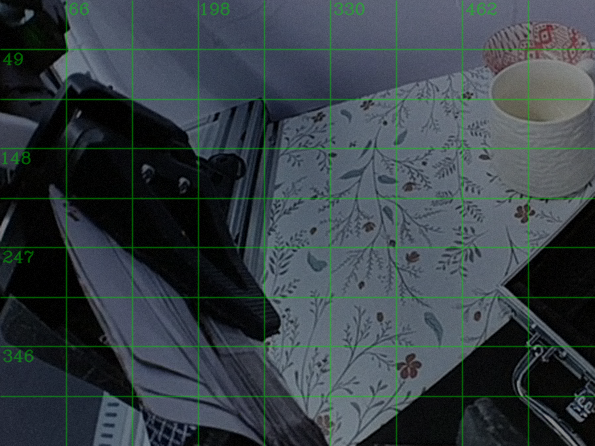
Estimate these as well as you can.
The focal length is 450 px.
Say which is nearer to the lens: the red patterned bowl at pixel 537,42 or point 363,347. point 363,347
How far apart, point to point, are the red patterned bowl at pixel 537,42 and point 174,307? 477 mm
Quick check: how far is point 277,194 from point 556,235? 295 mm
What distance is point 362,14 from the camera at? 526 mm
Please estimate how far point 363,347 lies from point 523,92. 254 mm
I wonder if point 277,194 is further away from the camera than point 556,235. yes
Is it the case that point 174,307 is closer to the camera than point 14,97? yes
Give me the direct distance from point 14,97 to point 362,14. 464 mm
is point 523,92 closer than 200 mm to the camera no
